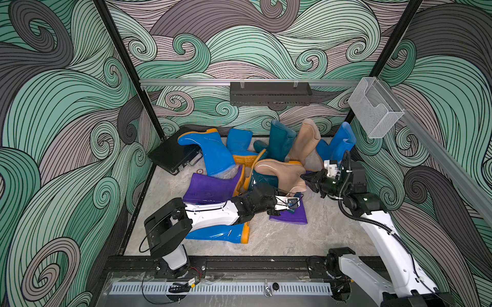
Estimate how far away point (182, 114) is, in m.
1.165
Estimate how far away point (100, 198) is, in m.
0.746
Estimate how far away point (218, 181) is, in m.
1.008
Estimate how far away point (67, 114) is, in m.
0.601
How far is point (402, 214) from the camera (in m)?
0.789
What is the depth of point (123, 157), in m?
0.882
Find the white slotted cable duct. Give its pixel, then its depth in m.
(115, 289), 0.707 m
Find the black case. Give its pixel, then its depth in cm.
(174, 156), 108.1 cm
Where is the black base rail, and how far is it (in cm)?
(260, 266), 76.5 cm
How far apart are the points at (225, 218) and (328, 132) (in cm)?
100.3
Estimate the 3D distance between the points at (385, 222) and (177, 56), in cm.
99.9
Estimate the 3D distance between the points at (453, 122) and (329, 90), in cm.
53.4
